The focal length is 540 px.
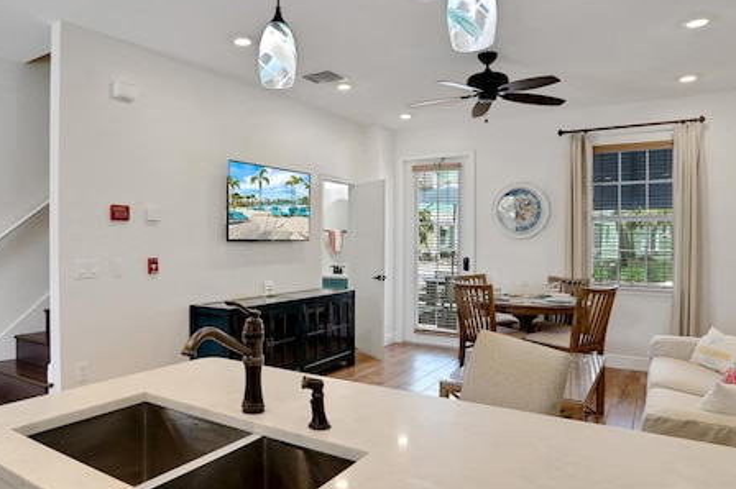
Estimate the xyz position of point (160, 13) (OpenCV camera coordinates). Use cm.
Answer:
(-135, -149, 334)

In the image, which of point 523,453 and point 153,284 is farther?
point 153,284

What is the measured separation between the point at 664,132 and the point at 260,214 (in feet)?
13.8

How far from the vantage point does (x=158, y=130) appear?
4.01 metres

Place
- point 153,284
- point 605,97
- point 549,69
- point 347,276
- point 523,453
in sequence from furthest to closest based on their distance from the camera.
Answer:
point 347,276 > point 605,97 > point 549,69 > point 153,284 > point 523,453

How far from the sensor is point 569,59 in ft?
15.0

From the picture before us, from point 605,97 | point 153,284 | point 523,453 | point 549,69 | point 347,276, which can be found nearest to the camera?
point 523,453

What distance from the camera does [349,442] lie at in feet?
3.93

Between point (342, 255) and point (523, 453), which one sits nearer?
point (523, 453)

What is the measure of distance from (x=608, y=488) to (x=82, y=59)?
3.81m

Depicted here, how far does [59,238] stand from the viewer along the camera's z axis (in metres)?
3.29

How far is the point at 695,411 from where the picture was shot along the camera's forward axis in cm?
246

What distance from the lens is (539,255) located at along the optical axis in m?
6.33

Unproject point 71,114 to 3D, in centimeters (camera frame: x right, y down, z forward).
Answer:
(-197, -87, 336)

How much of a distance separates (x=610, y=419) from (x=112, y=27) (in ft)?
14.7

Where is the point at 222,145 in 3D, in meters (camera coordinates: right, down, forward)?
(-1.29, -0.88, 4.63)

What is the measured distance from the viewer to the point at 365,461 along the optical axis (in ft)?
3.59

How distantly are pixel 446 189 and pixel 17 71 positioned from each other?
4863 millimetres

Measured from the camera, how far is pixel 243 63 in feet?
14.2

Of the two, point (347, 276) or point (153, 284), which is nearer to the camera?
point (153, 284)

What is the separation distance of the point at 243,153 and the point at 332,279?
2.42 meters

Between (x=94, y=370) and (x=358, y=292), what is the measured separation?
3.22 metres

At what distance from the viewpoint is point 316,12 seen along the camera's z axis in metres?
3.43
